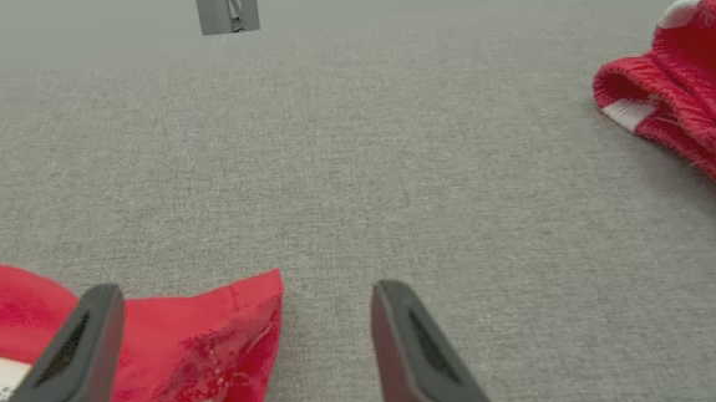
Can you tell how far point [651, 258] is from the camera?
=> 8.8 in
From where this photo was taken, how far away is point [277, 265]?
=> 8.4 in
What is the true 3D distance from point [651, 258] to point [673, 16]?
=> 4.3 in
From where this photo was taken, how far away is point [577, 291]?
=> 8.2 in
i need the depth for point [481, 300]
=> 8.1 in
